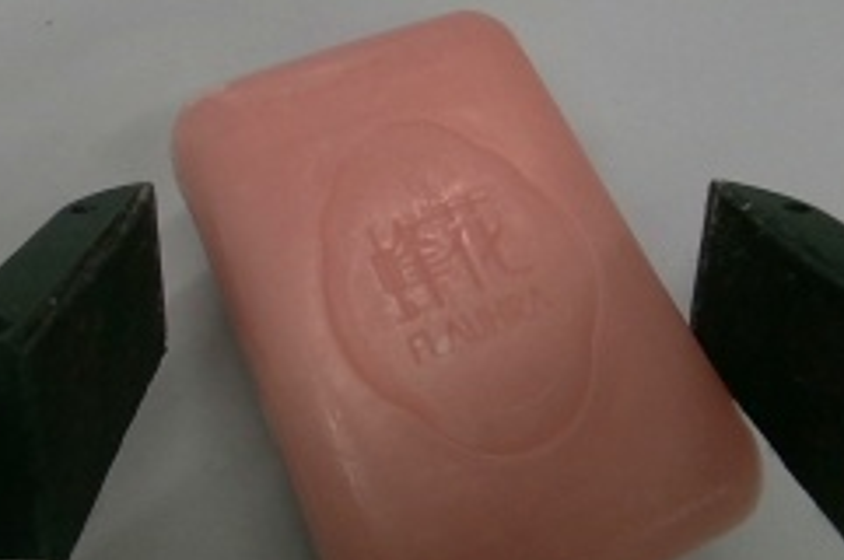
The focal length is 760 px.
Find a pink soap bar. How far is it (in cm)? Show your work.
Position in the image: (513, 435)
Edges: (262, 396), (644, 256)
Apparent size = sqrt((644 - 262)**2 + (396 - 256)**2) = 407 px
Real size ~ 5.0 cm
Depth = focal length * real size / apparent size = 760 * 5.0 / 407 = 9.3 cm
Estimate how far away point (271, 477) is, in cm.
10.8
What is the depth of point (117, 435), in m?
0.081
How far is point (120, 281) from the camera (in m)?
0.082
